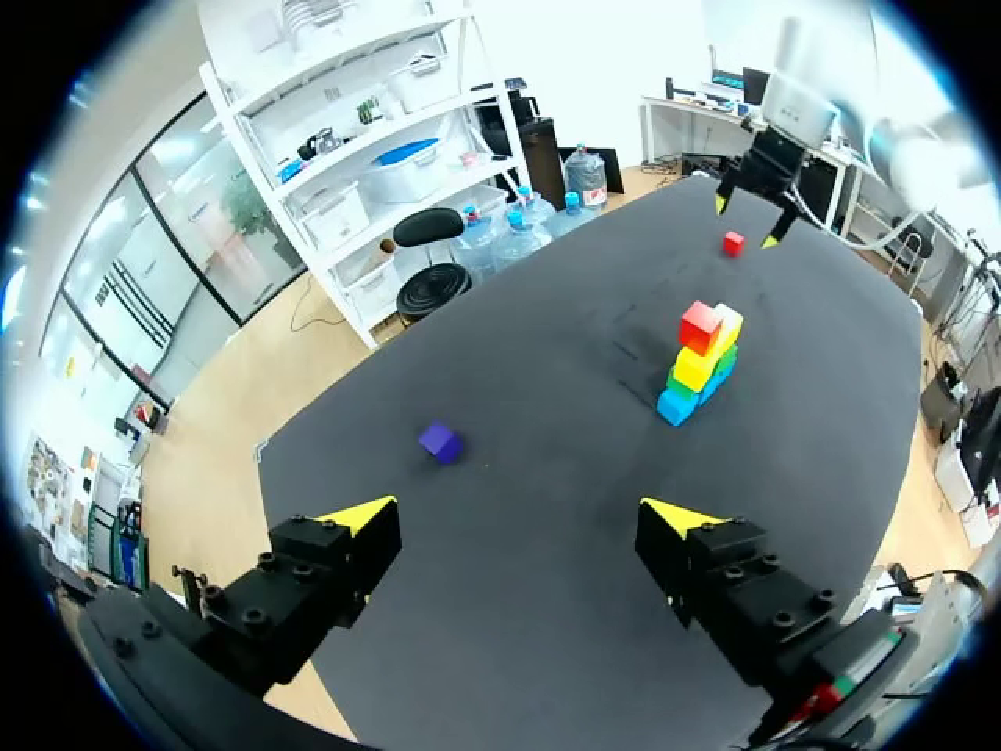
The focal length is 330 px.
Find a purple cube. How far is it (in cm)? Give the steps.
Location: (438, 443)
Opposite edges: (427, 429), (459, 457)
Apparent size = √((459 − 427)² + (457 − 429)²) = 43 px
Physical size ≈ 4.5 cm
Distance from the camera = focal length × physical size / apparent size = 330 × 4.5 / 43 = 34.5 cm
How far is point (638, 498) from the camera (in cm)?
28.3
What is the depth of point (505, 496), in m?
0.313
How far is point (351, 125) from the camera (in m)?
1.077
